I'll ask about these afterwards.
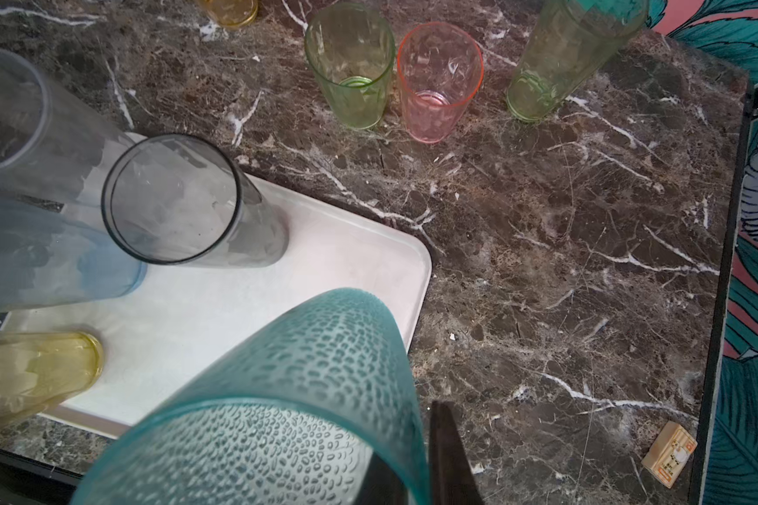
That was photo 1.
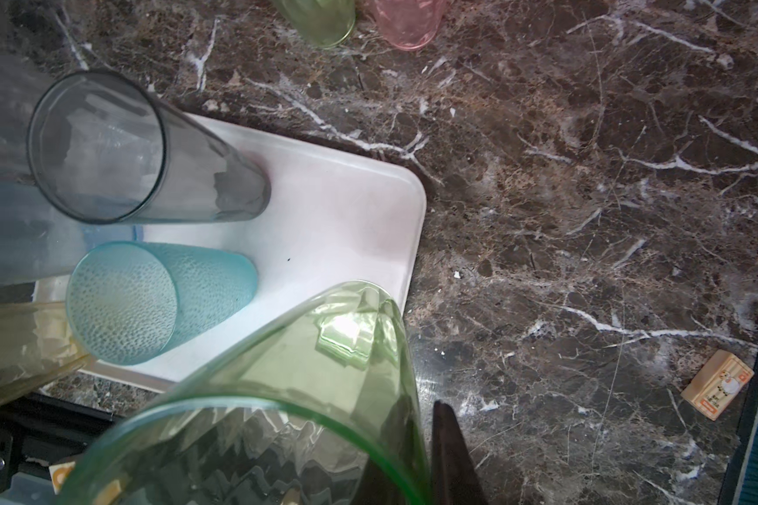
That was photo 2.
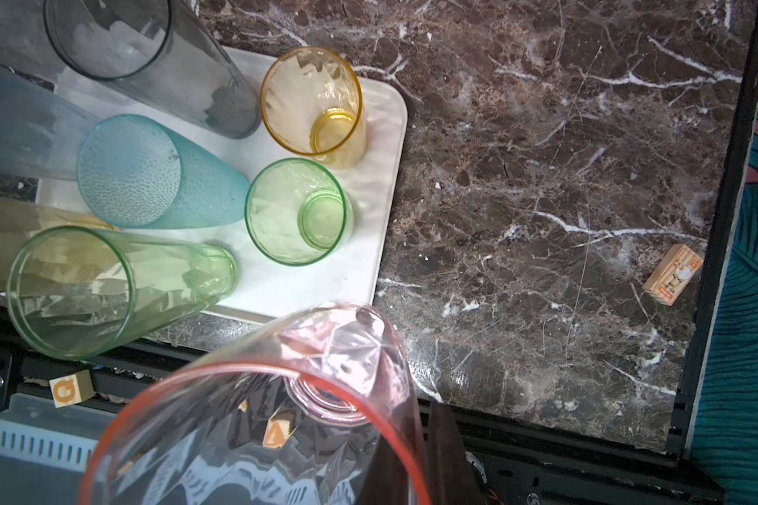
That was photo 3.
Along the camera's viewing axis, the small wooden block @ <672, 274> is 0.323m out.
